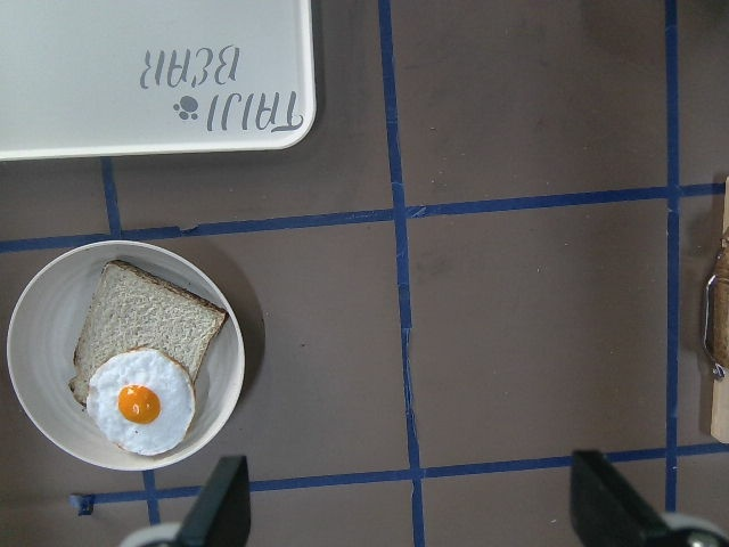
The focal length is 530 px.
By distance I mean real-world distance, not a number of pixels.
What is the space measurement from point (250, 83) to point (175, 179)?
0.333ft

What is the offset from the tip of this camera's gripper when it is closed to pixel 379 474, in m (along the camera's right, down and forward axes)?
(0.000, 0.127, 0.326)

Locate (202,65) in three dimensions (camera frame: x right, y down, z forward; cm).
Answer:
(-13.5, -17.1, 43.5)

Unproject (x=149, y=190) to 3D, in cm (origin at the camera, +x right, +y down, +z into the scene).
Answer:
(-18.4, -7.0, 45.0)

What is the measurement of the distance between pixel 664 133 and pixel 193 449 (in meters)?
0.480

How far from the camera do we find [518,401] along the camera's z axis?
1.568 ft

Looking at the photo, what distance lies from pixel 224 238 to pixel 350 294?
118 millimetres

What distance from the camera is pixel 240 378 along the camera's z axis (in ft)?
1.446

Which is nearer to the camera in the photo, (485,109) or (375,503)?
(485,109)

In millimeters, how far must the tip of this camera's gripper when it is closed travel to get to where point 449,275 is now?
313

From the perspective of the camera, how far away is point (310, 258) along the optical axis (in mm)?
458

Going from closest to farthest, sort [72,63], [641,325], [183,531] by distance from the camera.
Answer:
[183,531]
[72,63]
[641,325]

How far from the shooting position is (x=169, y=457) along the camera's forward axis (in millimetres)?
454

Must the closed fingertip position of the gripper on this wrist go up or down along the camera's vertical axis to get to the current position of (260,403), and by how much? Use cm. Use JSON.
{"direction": "down", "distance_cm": 5.9}

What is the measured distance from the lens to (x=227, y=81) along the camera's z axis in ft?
1.434

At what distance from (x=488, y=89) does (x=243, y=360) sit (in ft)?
0.996

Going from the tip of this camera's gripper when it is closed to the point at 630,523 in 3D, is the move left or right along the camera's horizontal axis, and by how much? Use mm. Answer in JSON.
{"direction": "right", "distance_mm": 44}

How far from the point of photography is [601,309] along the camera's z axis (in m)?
0.467

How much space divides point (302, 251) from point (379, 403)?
6.04 inches

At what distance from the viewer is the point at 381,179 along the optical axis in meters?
0.450

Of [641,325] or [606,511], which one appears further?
[641,325]

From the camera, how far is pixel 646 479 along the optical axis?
1.605ft

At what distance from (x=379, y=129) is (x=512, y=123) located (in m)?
0.111

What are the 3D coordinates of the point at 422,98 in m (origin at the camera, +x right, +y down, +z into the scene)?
(0.046, -0.146, 0.441)

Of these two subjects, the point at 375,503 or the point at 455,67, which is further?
the point at 375,503

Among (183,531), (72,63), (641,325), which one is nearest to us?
(183,531)

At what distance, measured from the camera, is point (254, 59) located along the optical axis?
1.427ft
